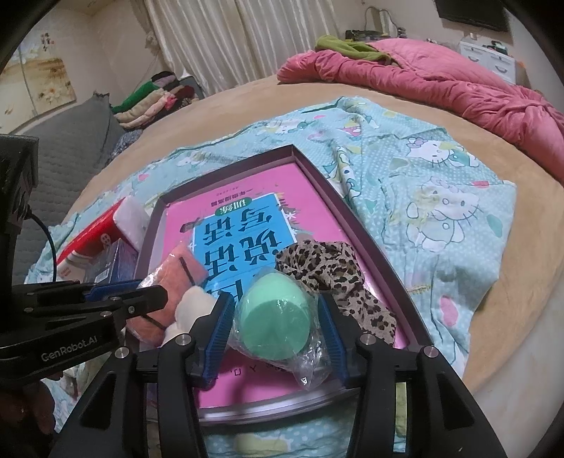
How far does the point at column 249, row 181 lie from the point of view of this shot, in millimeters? Roughly 304 mm from the viewpoint.
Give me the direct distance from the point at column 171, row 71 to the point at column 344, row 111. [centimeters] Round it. 256 cm
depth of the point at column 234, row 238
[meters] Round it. Roughly 0.24 m from the viewpoint.
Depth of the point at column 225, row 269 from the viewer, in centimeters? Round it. Looks like 21 cm.
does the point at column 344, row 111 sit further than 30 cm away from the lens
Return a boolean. true
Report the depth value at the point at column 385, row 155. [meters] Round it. Approximately 0.27 m.
